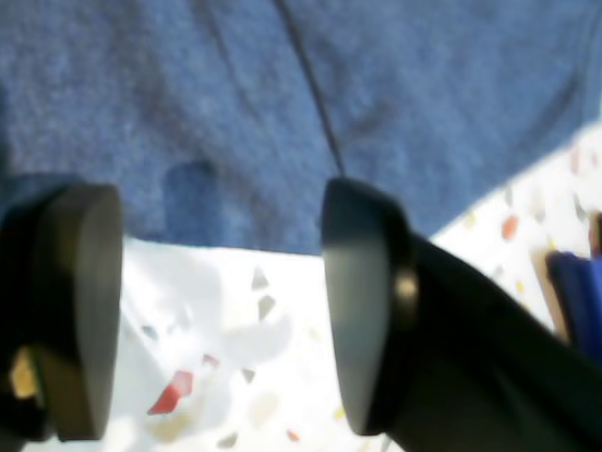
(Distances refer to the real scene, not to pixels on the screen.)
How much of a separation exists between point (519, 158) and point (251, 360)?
0.525 feet

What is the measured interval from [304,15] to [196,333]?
103 millimetres

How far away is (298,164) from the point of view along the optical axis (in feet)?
0.64

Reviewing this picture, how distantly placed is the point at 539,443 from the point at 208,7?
0.452ft

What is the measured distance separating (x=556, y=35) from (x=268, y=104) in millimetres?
168

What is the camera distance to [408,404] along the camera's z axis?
0.294 feet

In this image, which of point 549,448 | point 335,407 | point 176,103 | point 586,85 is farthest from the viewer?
point 586,85

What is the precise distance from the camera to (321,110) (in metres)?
0.20

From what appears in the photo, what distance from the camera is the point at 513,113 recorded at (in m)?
0.27

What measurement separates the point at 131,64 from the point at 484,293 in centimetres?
10.8

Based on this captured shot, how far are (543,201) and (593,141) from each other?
50 millimetres

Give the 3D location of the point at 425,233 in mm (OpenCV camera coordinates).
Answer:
(47, 3, 244)

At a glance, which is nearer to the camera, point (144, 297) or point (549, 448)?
point (549, 448)

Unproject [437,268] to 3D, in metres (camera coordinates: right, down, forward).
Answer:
(0.018, 0.006, 0.086)

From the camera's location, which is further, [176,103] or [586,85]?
[586,85]

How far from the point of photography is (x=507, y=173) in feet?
0.91

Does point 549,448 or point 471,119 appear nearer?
point 549,448

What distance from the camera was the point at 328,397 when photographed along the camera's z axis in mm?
221

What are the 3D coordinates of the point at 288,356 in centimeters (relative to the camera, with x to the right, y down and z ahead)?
(-0.5, 4.5, 20.5)

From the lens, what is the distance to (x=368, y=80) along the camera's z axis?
210 mm

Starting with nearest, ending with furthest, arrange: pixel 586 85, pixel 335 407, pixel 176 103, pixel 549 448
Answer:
pixel 549 448 < pixel 176 103 < pixel 335 407 < pixel 586 85

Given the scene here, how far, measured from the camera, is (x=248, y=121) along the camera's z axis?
0.18 m

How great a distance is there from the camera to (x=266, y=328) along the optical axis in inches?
7.76
